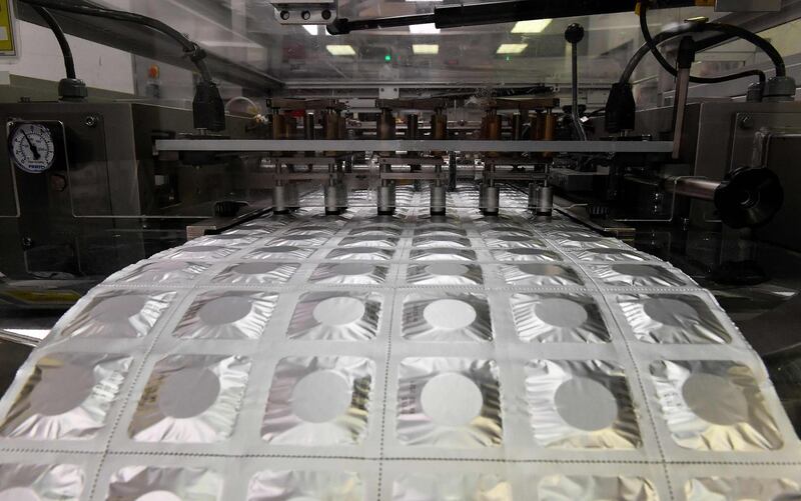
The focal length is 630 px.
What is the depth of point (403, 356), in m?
0.416
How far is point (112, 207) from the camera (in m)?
0.675
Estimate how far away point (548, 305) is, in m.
0.447
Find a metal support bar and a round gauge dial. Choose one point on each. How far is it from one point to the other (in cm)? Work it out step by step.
Metal support bar: pixel (412, 147), depth ≈ 65.2 cm
Round gauge dial: pixel (32, 147), depth ≈ 65.5 cm
Gap in the image plane ≈ 39.3 cm
Depth gap = 65.5 - 65.2 = 0.3 cm
Total distance = √(gap in the image plane² + depth gap²) = √(39.3² + 0.3²) = 39.3 cm
